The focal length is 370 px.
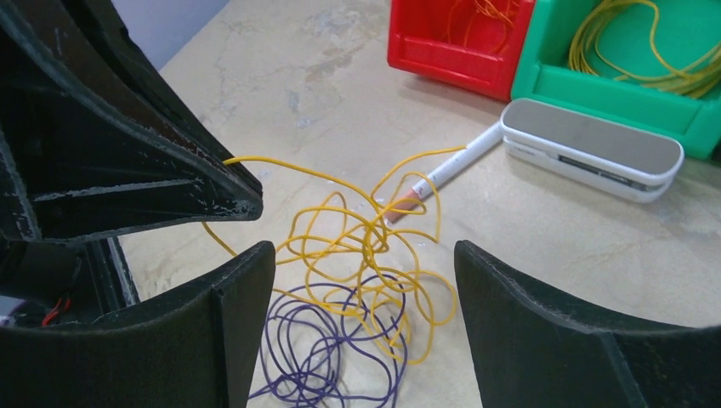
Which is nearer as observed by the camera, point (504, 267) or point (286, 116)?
point (504, 267)

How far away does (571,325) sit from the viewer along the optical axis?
0.066m

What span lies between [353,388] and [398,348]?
4.2cm

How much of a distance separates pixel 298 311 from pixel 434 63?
0.760ft

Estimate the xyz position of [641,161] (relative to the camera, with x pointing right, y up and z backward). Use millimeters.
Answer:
(155, 27, -207)

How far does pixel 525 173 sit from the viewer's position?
271 mm

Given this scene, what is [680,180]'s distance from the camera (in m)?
0.229

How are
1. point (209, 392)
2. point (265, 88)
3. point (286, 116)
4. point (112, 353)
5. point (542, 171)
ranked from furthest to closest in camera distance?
point (265, 88) > point (286, 116) > point (542, 171) > point (209, 392) > point (112, 353)

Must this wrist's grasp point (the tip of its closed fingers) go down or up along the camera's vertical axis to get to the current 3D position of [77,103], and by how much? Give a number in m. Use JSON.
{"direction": "up", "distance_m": 0.047}

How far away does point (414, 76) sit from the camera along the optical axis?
353mm

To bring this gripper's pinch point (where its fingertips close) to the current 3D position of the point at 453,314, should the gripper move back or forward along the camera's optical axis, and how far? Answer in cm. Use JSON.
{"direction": "forward", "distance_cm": 10.1}

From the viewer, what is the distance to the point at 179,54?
0.565 metres

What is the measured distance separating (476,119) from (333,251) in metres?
0.161

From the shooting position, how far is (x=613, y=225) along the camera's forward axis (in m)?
0.234

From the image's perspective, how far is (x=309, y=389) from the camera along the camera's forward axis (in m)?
0.267

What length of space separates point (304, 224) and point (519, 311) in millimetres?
262

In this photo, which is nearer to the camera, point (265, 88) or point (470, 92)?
point (470, 92)

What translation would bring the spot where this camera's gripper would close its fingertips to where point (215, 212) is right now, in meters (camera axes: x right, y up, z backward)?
(-0.063, 0.014, -0.008)

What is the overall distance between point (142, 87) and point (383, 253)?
0.668 feet

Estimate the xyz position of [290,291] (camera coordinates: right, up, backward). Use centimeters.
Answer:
(-6.5, -6.8, -30.9)

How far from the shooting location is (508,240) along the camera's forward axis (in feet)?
0.840

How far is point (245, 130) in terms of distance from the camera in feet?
1.385

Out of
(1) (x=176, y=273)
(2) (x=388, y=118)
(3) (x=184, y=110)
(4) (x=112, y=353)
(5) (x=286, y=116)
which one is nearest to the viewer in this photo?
(4) (x=112, y=353)

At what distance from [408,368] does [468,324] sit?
13.5 cm

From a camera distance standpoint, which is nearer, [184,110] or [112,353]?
[112,353]

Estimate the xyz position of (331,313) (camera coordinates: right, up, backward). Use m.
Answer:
(-0.028, -0.080, -0.286)

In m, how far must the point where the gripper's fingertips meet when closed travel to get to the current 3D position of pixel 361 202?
0.169
